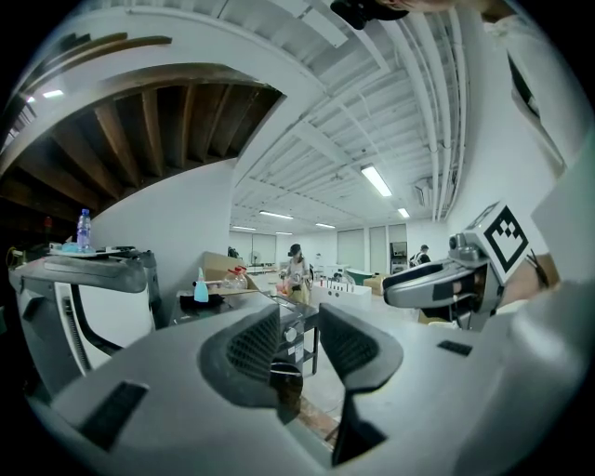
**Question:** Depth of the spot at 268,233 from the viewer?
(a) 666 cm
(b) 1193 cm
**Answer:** a

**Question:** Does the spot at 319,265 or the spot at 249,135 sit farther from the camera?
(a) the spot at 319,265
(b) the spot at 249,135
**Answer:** a

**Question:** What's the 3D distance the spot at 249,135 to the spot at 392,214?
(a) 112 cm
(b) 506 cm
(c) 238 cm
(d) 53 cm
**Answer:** b

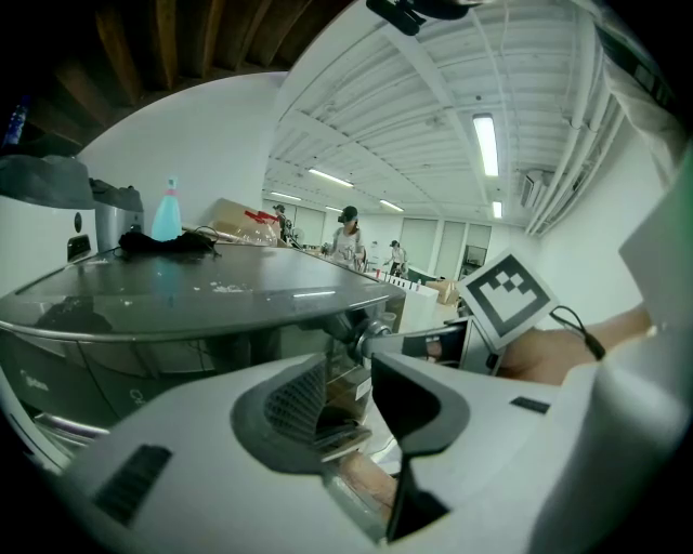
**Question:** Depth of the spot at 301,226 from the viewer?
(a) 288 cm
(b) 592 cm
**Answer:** b

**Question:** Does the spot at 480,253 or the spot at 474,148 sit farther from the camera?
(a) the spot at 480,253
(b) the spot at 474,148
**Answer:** a

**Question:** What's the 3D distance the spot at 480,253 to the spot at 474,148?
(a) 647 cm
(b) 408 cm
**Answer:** b

